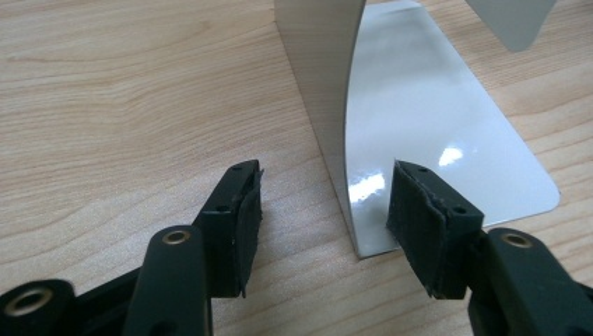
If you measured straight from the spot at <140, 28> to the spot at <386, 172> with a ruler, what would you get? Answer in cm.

That's roughly 15 cm.

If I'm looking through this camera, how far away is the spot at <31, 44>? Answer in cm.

Somewhere near 16 cm.

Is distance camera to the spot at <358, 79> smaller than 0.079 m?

No

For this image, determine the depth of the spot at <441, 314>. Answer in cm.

It's 9 cm away.

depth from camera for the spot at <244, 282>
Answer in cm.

I'd estimate 7 cm.

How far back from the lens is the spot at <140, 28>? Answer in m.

The camera is 0.16 m from the spot at <140, 28>.

